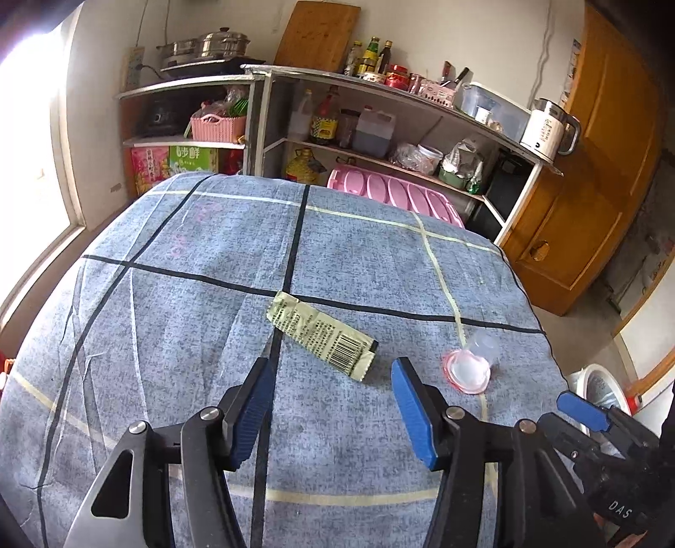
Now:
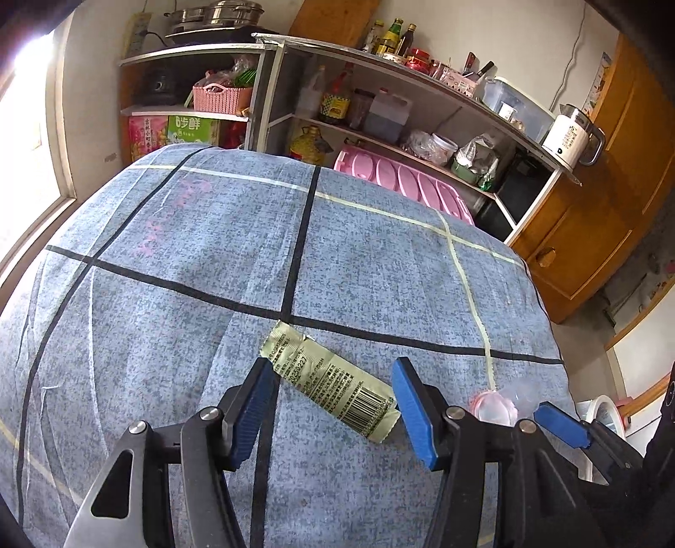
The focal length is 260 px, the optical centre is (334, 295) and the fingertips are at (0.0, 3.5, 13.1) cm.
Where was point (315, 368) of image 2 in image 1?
[306, 322]
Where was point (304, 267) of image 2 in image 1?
[299, 261]
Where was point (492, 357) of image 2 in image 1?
[462, 323]
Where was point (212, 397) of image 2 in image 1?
[231, 350]
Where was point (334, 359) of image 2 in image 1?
[320, 315]
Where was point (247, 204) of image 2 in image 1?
[252, 218]
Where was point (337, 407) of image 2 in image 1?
[324, 351]
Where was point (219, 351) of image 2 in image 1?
[236, 320]
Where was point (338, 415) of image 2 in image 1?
[326, 358]
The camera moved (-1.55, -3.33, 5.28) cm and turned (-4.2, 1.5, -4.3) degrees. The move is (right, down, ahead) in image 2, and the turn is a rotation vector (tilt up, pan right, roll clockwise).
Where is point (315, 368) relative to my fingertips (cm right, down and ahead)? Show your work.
Match in image 1: (306, 322)
Lens distortion: small
With the camera's turn undone = (306, 322) rotated by (4.2, -1.5, 4.3) degrees = (298, 300)
Disparity in y = 300 - 368 = -68 px
Pixels from centre = 300 - 295 = 5 px
Depth = (focal length × move down - pixels from centre × move ahead) / disparity = (260 × (-3.33) - 5 × 5.28) / (-68) = (-865.8 - 26.4) / (-68) = -892.2 / (-68) = 13.1 cm
Right of the camera = (x - centre x) × depth / focal length = (315 - 334) × 13.1 / 260 = -1.0 cm
Down from the camera = (y - centre y) × depth / focal length = (368 - 295) × 13.1 / 260 = 3.7 cm
From the fingertips = (right, down, depth) - fingertips = (-1.0, 3.7, 13.1) - (0.0, 3.5, 13.1) = (-1.0, 0.2, 0.0) cm
Between the fingers? yes
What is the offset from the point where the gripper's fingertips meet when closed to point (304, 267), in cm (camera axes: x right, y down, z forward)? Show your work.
Match in image 1: (299, 261)
Lens distortion: small
With the camera's turn undone = (299, 261) rotated by (4.2, -1.5, 4.3) degrees = (295, 238)
Disparity in y = 238 - 267 = -29 px
Pixels from centre = 238 - 295 = -57 px
Depth = (focal length × move down - pixels from centre × move ahead) / disparity = (260 × (-3.33) - (-57) × 5.28) / (-29) = (-865.8 - (-300.96)) / (-29) = -564.84 / (-29) = 19.5 cm
Right of the camera = (x - centre x) × depth / focal length = (304 - 334) × 19.5 / 260 = -2.2 cm
Down from the camera = (y - centre y) × depth / focal length = (267 - 295) × 19.5 / 260 = -2.1 cm
From the fingertips = (right, down, depth) - fingertips = (-2.2, -2.1, 19.5) - (0.0, 3.5, 13.1) = (-2.2, -5.6, 6.4) cm
Between the fingers? no
